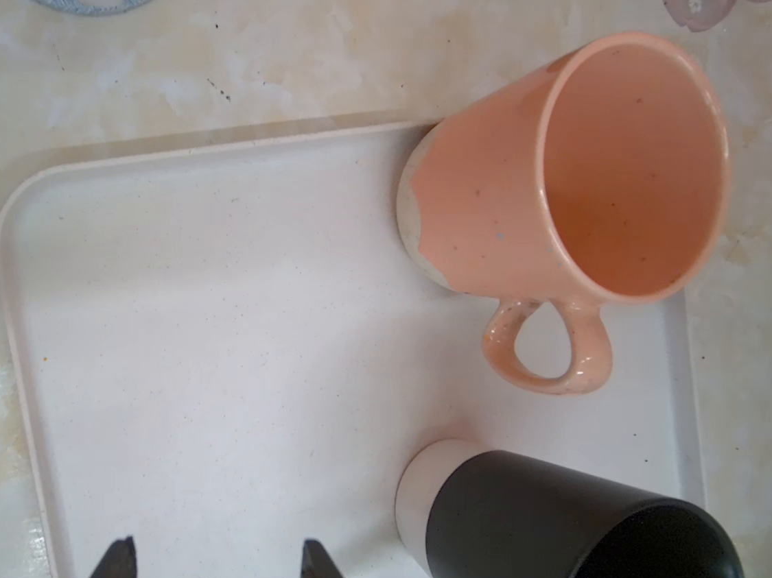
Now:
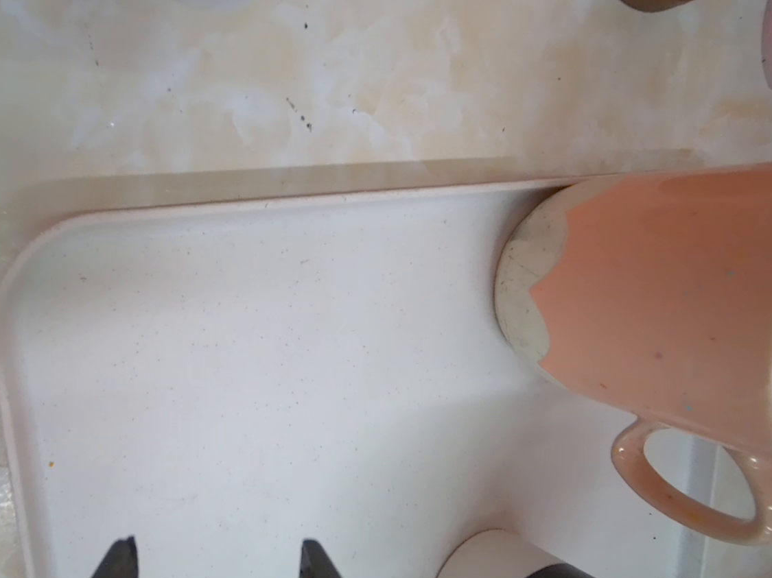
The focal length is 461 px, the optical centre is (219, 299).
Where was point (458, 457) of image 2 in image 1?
[403, 368]
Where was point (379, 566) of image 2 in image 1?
[338, 465]
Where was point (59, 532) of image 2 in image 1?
[54, 414]
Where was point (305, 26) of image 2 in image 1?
[216, 26]
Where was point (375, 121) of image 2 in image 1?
[283, 89]
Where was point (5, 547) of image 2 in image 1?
[14, 426]
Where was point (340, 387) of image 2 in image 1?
[278, 302]
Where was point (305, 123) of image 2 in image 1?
[224, 95]
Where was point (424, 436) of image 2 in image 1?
[365, 347]
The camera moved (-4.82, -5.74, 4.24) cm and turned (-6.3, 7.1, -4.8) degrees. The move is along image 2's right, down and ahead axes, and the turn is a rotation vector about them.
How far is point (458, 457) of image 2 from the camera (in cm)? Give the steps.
Same point in image 1: (403, 368)
Lens distortion: small, but non-square pixels can throw off triangulation
Depth ≈ 22.0 cm
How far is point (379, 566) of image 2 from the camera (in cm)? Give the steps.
Same point in image 1: (338, 465)
Lens distortion: small, but non-square pixels can throw off triangulation
Depth ≈ 21.3 cm
